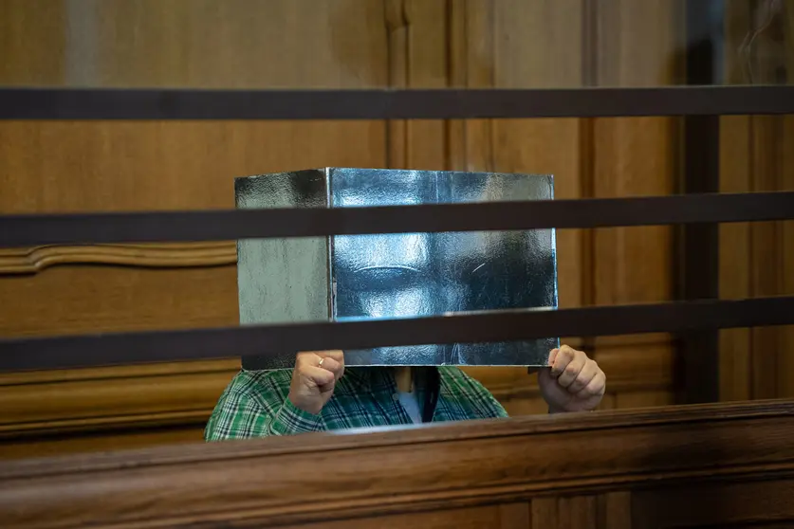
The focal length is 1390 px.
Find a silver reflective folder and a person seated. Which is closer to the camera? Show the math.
Silver reflective folder: at (397, 264), depth ≈ 164.0 cm
Person seated: at (383, 396), depth ≈ 207.9 cm
Comparison: 164.0 < 207.9
Closer: silver reflective folder
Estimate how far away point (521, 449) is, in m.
1.42
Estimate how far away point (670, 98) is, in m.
1.42
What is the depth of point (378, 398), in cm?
207.7
